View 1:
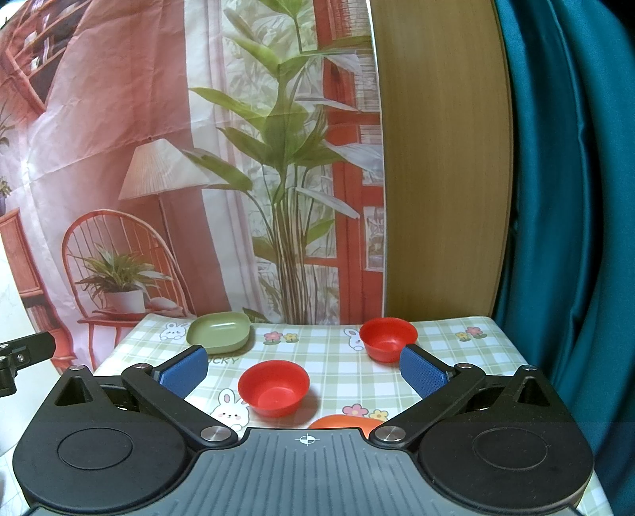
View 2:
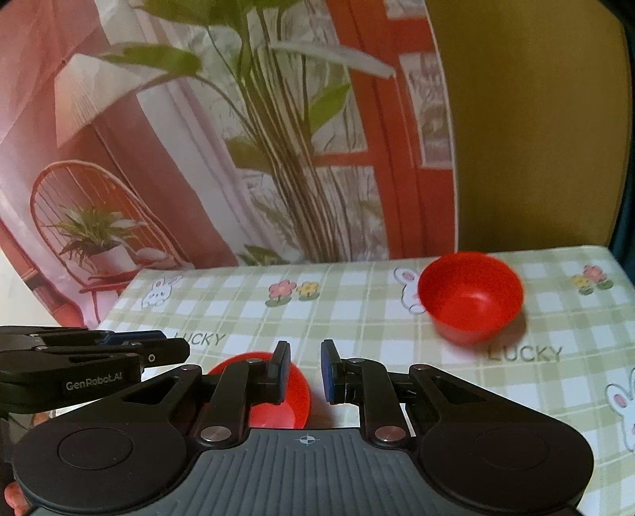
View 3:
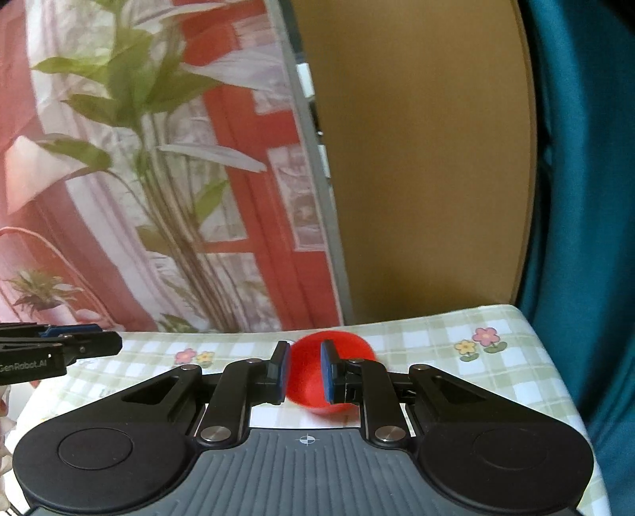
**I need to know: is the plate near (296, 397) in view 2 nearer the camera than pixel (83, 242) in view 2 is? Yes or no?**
yes

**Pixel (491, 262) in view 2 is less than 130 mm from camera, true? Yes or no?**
no

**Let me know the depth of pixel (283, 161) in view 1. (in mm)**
571 mm

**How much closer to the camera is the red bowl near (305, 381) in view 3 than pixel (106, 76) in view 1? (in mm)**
102 mm

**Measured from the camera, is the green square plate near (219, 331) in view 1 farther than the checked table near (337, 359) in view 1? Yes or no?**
yes

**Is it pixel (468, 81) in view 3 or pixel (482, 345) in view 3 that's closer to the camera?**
pixel (468, 81) in view 3

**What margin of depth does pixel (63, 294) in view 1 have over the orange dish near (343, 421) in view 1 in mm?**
333 mm

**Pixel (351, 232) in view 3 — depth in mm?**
402 mm

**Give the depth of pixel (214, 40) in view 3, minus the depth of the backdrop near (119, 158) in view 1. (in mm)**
-303 mm

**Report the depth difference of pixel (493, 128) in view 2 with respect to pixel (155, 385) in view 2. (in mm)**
203 mm

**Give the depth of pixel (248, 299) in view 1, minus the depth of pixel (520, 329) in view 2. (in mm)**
485 mm

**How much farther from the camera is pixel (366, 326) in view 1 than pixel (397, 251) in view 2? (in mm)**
148 mm

